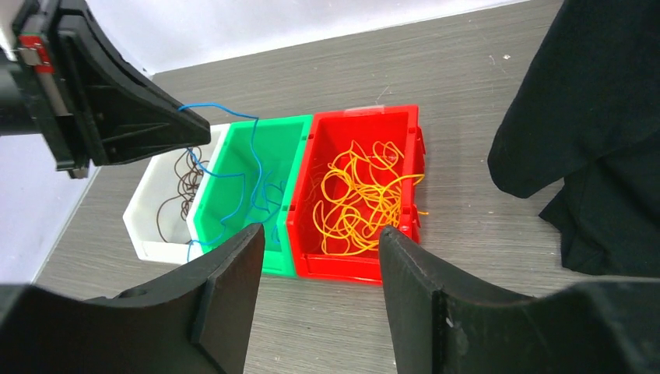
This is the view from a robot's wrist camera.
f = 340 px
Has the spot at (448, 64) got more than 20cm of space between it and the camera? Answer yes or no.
Yes.
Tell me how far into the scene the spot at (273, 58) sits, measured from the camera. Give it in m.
0.621m.
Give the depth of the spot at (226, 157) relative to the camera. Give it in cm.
42.3cm.
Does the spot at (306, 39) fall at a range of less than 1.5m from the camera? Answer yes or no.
Yes.
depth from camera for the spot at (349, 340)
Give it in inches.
13.1in.
